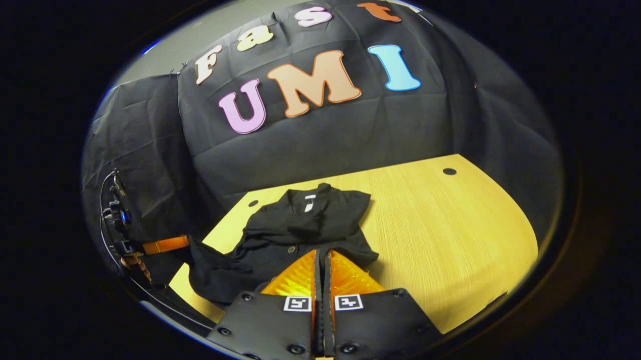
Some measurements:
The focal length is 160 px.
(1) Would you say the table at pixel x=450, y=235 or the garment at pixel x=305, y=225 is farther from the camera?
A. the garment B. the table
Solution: A
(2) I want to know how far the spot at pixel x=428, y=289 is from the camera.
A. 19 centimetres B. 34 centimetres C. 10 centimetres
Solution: A
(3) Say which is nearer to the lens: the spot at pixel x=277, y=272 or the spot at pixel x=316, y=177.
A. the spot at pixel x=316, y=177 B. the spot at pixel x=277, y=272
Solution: B
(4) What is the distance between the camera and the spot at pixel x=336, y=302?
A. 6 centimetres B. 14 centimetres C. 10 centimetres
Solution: A
